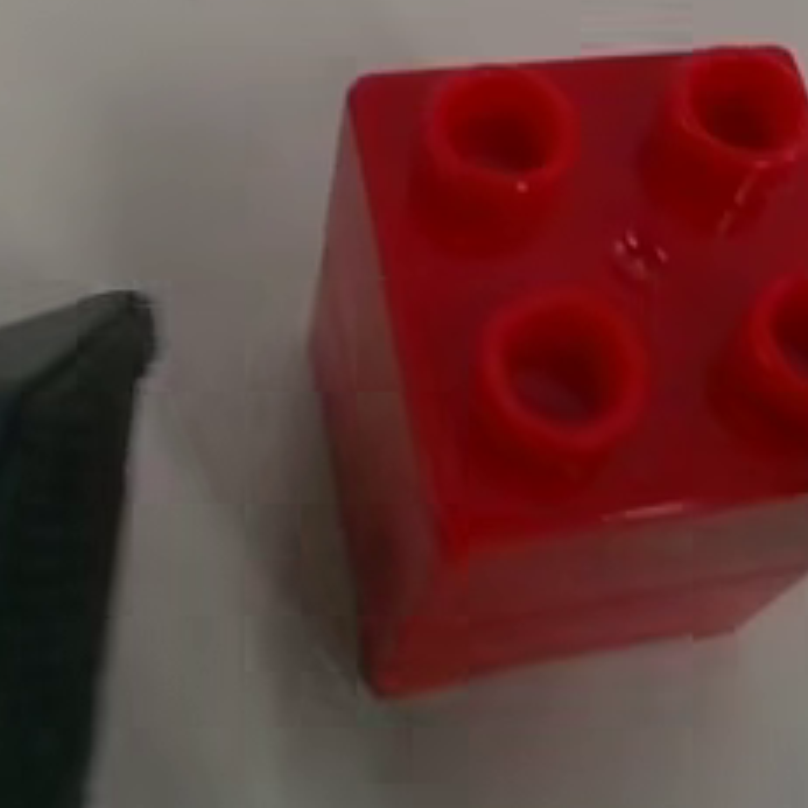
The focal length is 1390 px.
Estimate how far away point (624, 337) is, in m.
0.079
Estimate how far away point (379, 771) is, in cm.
10.0
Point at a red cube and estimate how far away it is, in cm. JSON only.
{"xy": [613, 362], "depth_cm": 7.9}
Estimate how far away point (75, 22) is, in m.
0.130
